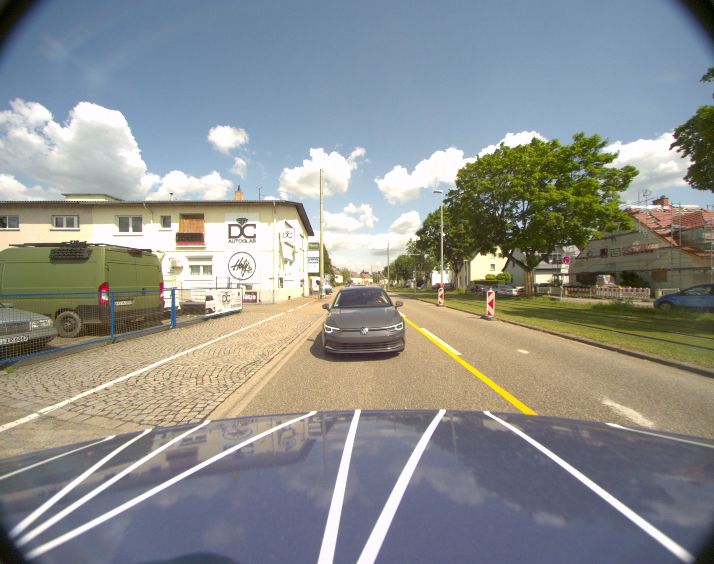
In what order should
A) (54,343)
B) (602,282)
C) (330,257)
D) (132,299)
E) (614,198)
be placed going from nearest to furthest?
(54,343), (132,299), (614,198), (602,282), (330,257)

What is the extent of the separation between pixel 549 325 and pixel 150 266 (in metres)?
14.2

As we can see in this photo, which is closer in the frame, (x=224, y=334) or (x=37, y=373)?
(x=37, y=373)

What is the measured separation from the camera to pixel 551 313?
43.5 ft

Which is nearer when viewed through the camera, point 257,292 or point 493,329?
point 493,329

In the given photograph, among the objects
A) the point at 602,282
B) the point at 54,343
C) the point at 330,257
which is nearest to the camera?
the point at 54,343

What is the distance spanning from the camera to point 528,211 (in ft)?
72.6

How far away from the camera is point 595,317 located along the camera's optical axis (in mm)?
12056

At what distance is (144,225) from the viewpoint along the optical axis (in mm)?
17871

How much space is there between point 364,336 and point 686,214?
39522mm

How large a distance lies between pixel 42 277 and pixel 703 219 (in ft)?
145

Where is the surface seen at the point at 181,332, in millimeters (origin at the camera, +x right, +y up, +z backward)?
(-5794, -1571, -8228)

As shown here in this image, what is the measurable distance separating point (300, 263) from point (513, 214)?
75.4 ft

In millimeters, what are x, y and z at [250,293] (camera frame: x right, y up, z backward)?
(-7679, -621, -17863)

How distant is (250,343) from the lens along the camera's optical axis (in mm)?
6879

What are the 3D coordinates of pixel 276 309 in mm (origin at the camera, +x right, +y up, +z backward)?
(-5051, -1525, -15458)

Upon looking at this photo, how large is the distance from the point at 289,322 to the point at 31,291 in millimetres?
7106

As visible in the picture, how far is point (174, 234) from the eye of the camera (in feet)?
58.6

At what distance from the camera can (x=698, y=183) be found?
409 inches

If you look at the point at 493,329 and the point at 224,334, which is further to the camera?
the point at 493,329

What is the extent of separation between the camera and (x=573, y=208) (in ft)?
57.9

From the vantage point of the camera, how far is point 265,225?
17858mm

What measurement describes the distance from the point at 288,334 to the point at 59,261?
6.24 metres
